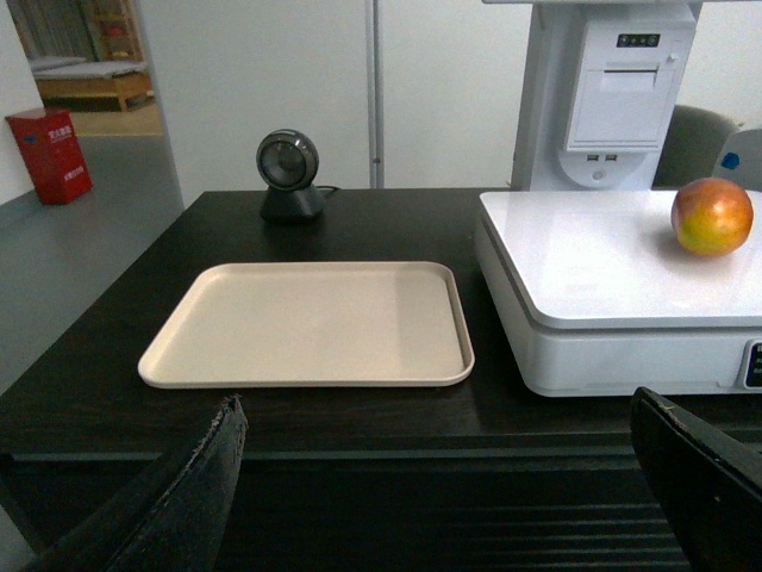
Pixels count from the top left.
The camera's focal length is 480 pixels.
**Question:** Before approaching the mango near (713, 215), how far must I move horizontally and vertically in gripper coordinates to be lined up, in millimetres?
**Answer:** 262 mm to the right; 75 mm down.

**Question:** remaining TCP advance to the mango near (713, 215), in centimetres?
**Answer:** 30.5 cm.

